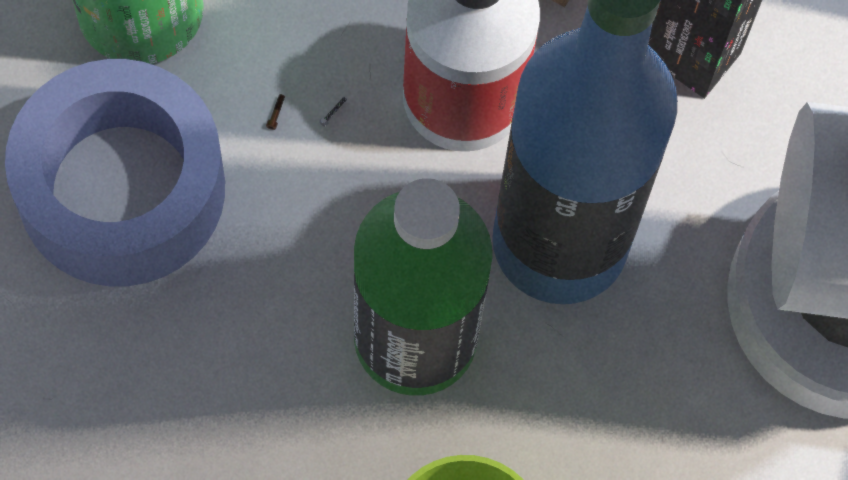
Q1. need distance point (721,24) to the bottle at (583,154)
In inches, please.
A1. The Euclidean distance from point (721,24) to the bottle at (583,154) measures 7.3 inches.

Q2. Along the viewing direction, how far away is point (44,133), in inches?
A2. Point (44,133) has a depth from the camera of 44.1 inches.

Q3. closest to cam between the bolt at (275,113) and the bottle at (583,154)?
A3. Of the bolt at (275,113) and the bottle at (583,154), the one in front from the camera's view is the bottle.

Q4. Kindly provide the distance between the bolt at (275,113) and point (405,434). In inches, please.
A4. The actual distance between the bolt at (275,113) and point (405,434) is close to 7.8 inches.

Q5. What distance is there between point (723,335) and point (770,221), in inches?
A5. distance from point (723,335) to point (770,221) is roughly 2.7 inches

